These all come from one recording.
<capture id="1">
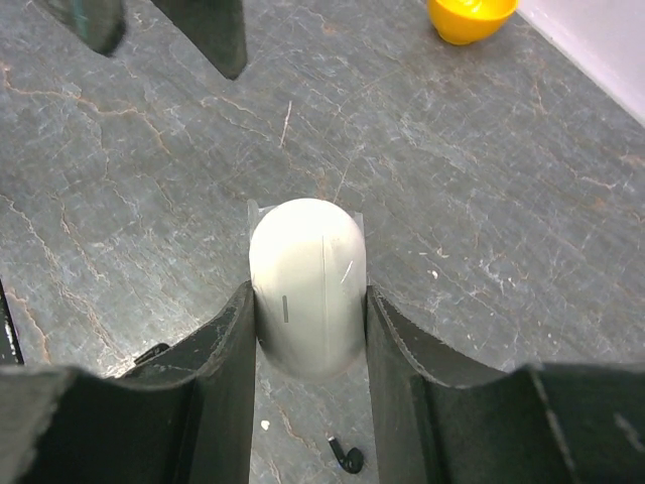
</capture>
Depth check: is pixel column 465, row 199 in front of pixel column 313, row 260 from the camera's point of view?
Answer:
no
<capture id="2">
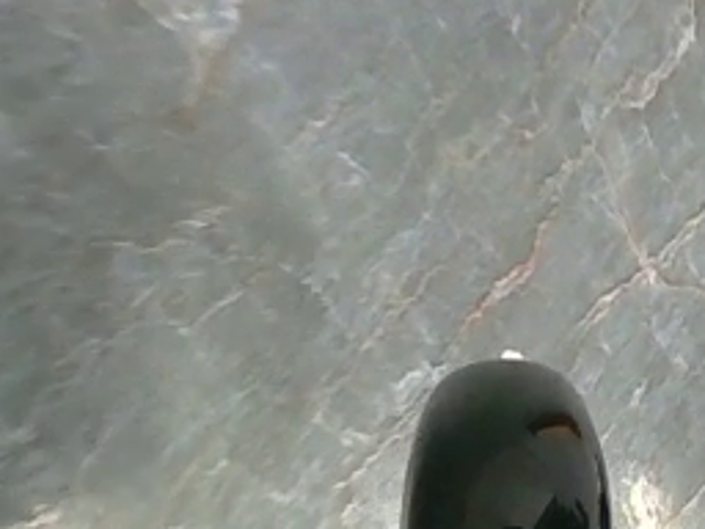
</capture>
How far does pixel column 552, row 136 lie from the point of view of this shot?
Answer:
about 24.3 cm
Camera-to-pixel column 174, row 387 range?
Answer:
about 18.2 cm
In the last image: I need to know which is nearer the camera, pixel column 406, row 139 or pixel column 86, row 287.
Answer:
pixel column 86, row 287
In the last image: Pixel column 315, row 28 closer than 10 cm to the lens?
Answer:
no
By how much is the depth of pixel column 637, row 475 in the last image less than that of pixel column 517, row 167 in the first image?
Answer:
17.0 cm
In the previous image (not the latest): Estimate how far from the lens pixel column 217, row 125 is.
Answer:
about 43.7 cm
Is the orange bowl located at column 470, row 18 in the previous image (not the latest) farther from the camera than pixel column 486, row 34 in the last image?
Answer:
yes
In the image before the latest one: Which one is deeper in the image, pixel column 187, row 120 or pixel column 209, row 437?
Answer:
pixel column 187, row 120
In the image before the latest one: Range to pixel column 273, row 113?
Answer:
about 45.0 cm
